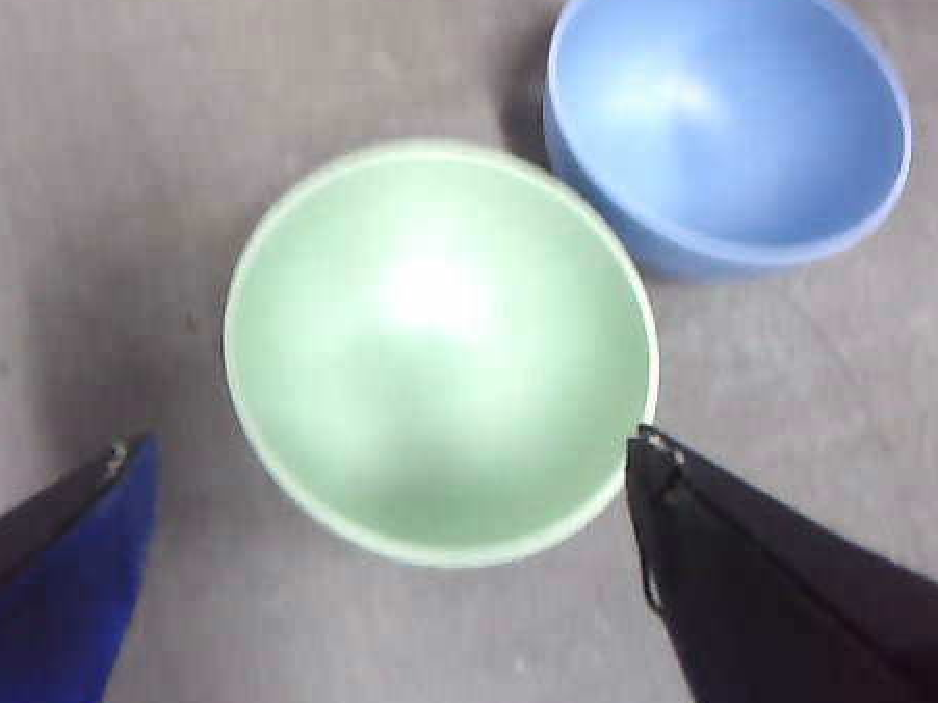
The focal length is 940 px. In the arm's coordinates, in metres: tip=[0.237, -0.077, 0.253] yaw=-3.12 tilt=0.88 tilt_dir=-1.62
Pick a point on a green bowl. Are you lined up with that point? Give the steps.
Green bowl: pixel (441, 335)
Where the gripper would land, going straight down: (335, 698)
Error right in the picture ≈ 0.040 m
Error up in the picture ≈ 0.138 m
Picture right, in the arm's axes = (cos(yaw), sin(yaw)) = (cos(-3.12), sin(-3.12)) = (-1.000, -0.022)
Picture up, in the arm's axes = (-sin(yaw), cos(yaw)) = (0.022, -1.000)
Move = error right × picture right + error up × picture up = 0.040 × (-1.000, -0.022) + 0.138 × (0.022, -1.000) = (-0.037, -0.139) m
New position = tip + move = (0.237, -0.077) + (-0.037, -0.139) = (0.200, -0.216) m
Length of the move = √((-0.037)² + (-0.139)²) = 0.144 m
Lined up (within 0.02 m)? 0.144 ≥ 0.02, so no
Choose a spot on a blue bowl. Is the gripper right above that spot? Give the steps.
Blue bowl: pixel (726, 113)
Where the gripper would land, going straight down: (335, 698)
Error right in the picture ≈ 0.178 m
Error up in the picture ≈ 0.254 m
Picture right, in the arm's axes = (cos(yaw), sin(yaw)) = (cos(-3.12), sin(-3.12)) = (-1.000, -0.022)
Picture up, in the arm's axes = (-sin(yaw), cos(yaw)) = (0.022, -1.000)
Move = error right × picture right + error up × picture up = 0.178 × (-1.000, -0.022) + 0.254 × (0.022, -1.000) = (-0.172, -0.258) m
New position = tip + move = (0.237, -0.077) + (-0.172, -0.258) = (0.065, -0.335) m
Length of the move = √((-0.172)² + (-0.258)²) = 0.310 m
Lined up (within 0.02 m)? 0.310 ≥ 0.02, so no
